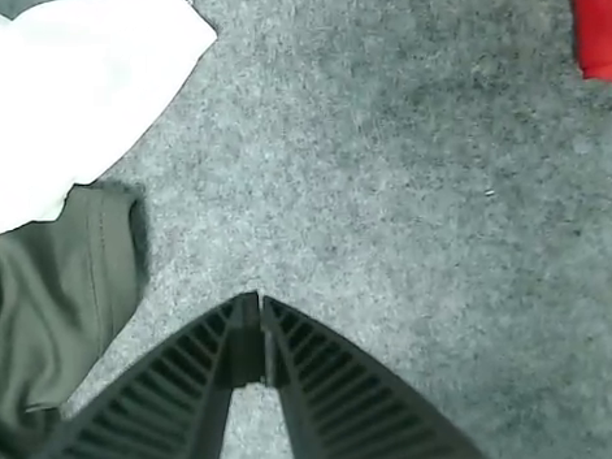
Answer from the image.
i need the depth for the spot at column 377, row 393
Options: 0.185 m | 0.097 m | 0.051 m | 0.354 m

0.097 m

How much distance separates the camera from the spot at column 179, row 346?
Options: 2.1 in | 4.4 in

4.4 in

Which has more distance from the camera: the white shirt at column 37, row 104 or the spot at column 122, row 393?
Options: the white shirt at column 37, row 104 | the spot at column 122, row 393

the white shirt at column 37, row 104

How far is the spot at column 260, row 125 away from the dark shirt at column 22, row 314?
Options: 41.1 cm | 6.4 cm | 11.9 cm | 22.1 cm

11.9 cm

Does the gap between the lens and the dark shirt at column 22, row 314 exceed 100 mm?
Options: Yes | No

Yes

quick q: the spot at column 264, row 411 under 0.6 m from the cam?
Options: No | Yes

Yes

